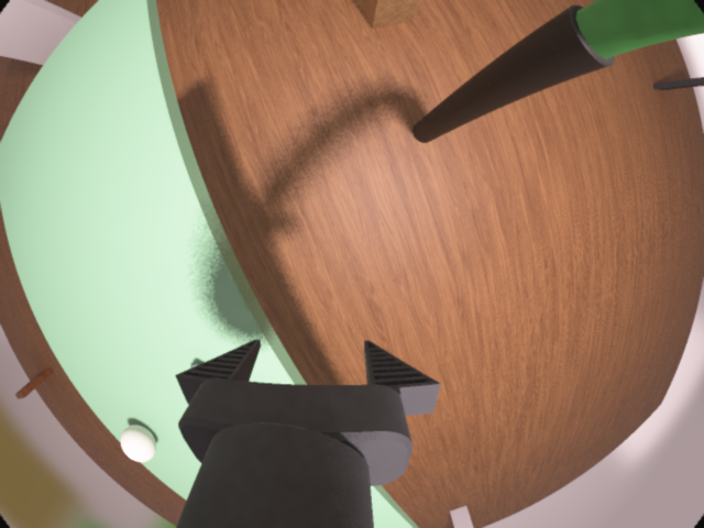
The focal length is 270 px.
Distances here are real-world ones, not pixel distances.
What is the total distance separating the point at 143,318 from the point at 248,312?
0.480 ft

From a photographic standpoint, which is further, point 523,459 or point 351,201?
point 523,459

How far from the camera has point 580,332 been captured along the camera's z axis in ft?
4.078

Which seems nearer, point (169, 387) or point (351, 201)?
point (169, 387)

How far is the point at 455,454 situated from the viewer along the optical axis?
4.914 feet

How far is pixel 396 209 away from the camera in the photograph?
1.022 metres

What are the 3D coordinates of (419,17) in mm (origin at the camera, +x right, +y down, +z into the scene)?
(290, -1058, 780)

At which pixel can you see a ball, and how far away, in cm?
(138,443), 26.0 cm

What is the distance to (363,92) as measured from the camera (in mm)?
890

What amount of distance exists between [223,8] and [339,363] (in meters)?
1.793

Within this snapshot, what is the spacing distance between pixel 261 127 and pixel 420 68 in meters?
0.682

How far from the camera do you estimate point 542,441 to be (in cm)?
157.6

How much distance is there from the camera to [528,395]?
53.55 inches

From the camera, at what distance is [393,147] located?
0.955 meters

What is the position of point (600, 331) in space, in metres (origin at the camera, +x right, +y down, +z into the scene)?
(1.723, 0.470, 1.258)

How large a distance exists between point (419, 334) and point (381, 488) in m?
0.851

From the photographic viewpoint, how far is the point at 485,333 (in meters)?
1.197

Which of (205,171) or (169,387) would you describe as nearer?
(169,387)
